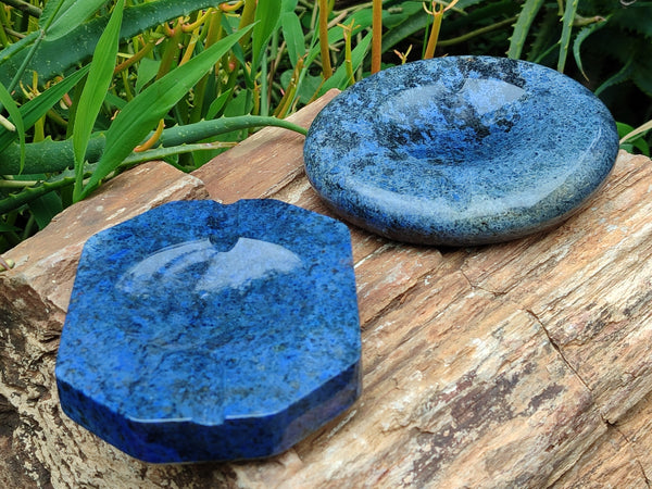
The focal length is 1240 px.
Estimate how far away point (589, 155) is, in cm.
50.3
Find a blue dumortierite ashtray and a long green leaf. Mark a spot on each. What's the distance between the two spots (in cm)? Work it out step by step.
Blue dumortierite ashtray: at (461, 150), depth ≈ 54.2 cm
Long green leaf: at (153, 107), depth ≈ 51.1 cm
Gap across the image ≈ 13.1 cm
Depth gap = 54.2 − 51.1 = 3.1 cm
Straight-line distance = √(gap across the image² + depth gap²) = √(13.1² + 3.1²) = 13.5 cm
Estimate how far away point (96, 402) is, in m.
0.41
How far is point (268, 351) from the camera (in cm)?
42.7
